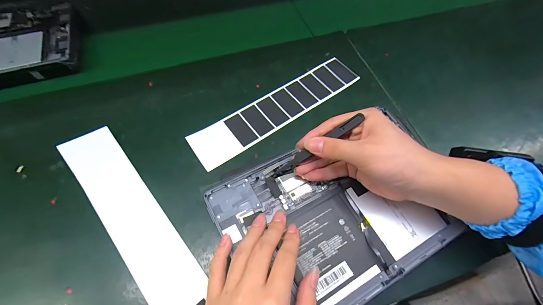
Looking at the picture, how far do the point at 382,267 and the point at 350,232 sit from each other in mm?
43

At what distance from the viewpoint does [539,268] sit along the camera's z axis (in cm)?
23.5

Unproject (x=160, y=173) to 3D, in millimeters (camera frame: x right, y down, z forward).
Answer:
(-135, 26, 315)

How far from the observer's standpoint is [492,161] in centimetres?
24.9

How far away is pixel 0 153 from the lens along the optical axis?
32.6cm

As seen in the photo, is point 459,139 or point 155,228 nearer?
point 155,228

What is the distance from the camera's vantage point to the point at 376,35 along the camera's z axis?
441 mm

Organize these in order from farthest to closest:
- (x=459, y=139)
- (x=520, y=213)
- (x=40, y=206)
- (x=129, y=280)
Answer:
1. (x=459, y=139)
2. (x=40, y=206)
3. (x=129, y=280)
4. (x=520, y=213)

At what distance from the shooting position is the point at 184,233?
286 mm

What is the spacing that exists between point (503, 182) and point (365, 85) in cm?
22.0

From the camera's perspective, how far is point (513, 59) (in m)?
0.45

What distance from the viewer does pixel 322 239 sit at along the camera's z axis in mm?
263

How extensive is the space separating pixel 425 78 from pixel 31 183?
0.57 m

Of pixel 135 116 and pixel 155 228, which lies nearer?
pixel 155 228

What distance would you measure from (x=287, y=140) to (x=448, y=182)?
18.1 centimetres

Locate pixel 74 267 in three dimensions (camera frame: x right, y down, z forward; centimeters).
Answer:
(-20.3, 11.9, 26.6)

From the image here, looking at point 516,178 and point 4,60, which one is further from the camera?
point 4,60

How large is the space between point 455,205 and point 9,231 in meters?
0.47

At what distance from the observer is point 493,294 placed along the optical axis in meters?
0.93

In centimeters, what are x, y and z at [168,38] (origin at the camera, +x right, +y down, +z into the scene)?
(-18.7, -20.7, 46.9)

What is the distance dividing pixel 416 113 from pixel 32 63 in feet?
1.83

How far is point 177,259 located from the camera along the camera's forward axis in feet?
0.98

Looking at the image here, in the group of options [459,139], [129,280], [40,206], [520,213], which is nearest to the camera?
[520,213]
